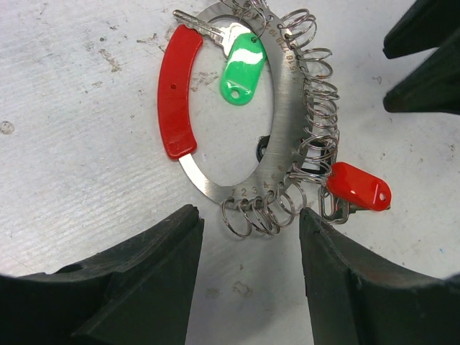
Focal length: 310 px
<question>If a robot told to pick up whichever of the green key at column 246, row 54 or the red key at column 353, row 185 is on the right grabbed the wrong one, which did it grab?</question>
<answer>The green key</answer>
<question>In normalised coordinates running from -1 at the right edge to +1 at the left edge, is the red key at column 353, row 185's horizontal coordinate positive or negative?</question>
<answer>Negative</answer>
